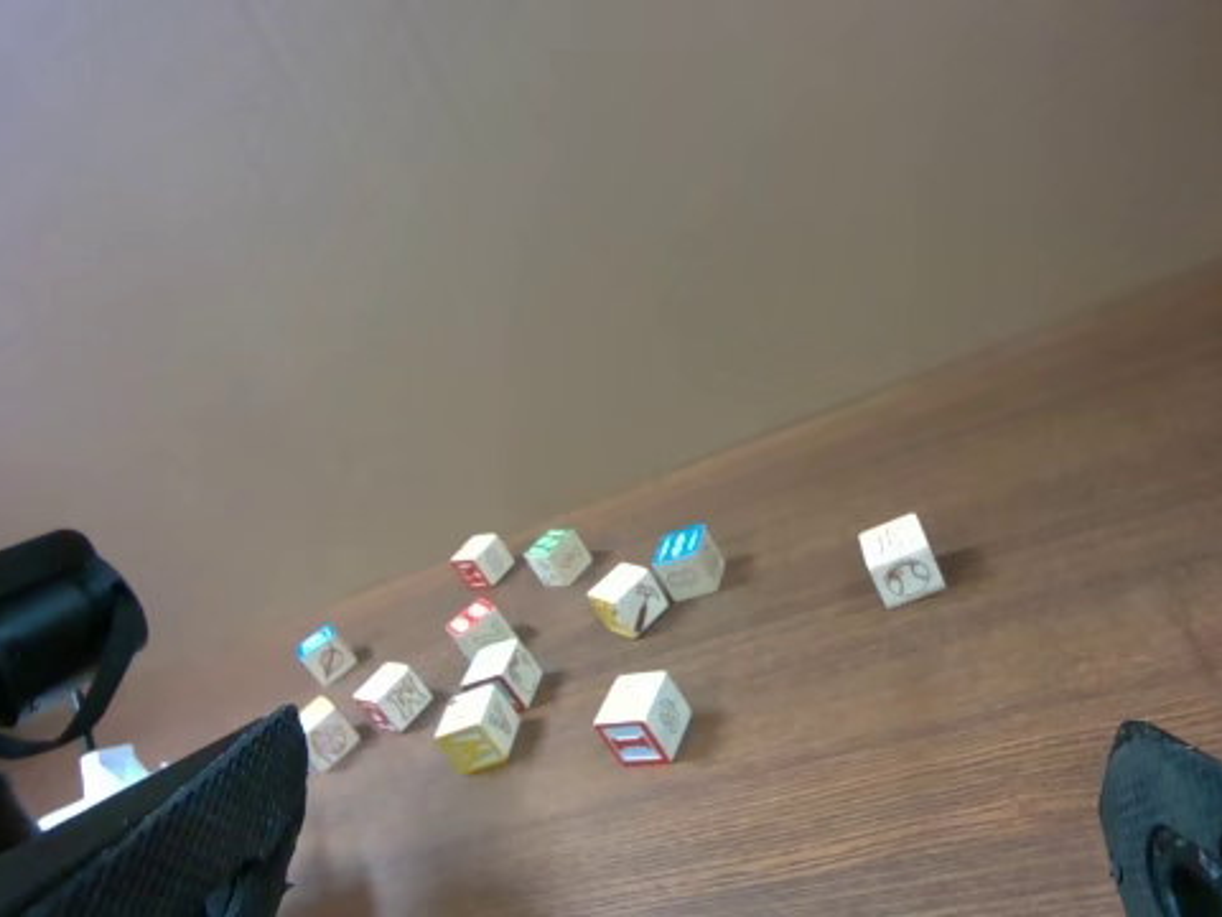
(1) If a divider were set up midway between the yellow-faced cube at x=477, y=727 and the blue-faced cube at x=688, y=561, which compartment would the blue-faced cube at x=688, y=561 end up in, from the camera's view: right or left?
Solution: right
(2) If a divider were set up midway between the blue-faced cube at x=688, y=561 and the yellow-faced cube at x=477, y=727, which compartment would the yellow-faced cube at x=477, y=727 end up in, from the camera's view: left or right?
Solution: left
